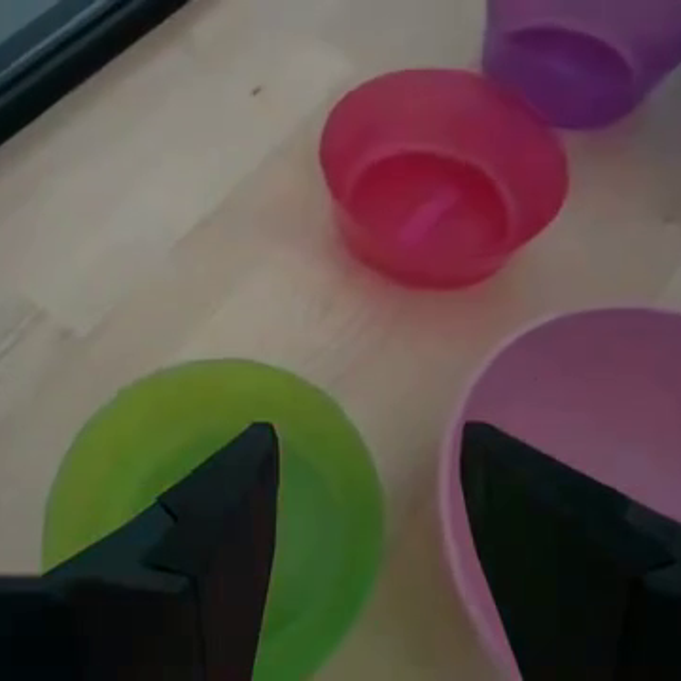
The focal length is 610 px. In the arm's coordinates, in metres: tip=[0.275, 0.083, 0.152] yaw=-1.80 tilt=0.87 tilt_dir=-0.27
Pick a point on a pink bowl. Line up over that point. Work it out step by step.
Pink bowl: at (655, 454)
Where the gripper would land: (327, 587)
Gap right in the picture: about 0.141 m
Gap up in the picture: about 0.052 m
Picture right, in the arm's axes = (cos(yaw), sin(yaw)) = (cos(-1.80), sin(-1.80)) = (-0.227, -0.974)
Picture up, in the arm's axes = (-sin(yaw), cos(yaw)) = (0.974, -0.227)
Move = gap right * picture right + gap up * picture up = 0.141 * (-0.227, -0.974) + 0.052 * (0.974, -0.227) = (0.019, -0.149) m
Goal = tip + move = (0.275, 0.083) + (0.019, -0.149) = (0.294, -0.066) m
Distance to move = sqrt(0.019^2 + (-0.149)^2) = 0.150 m
Already lined up (within 0.02 m)? 0.150 >= 0.02, so no
